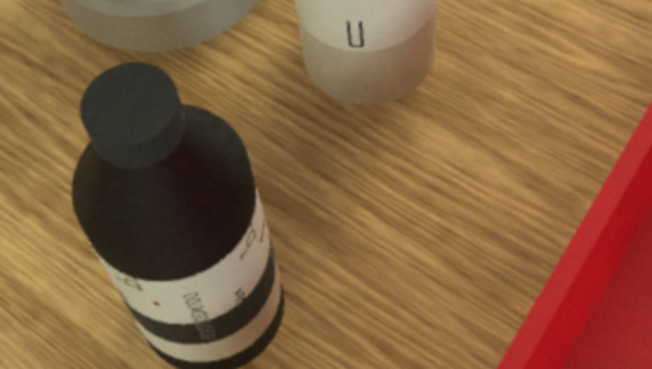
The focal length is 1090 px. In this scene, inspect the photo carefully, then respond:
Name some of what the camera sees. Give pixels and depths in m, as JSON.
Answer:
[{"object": "bottle", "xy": [177, 221], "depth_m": 0.340}]

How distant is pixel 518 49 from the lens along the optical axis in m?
0.503

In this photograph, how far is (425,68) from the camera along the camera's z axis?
1.616 feet

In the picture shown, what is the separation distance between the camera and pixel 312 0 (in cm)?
44.3

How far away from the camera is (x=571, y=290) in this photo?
12.87 inches

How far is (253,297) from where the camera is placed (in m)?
0.400

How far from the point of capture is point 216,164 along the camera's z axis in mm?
345

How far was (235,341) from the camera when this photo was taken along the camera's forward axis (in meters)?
0.415

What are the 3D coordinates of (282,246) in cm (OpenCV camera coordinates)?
(-1.9, 2.6, 46.3)

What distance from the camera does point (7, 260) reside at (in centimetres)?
46.9
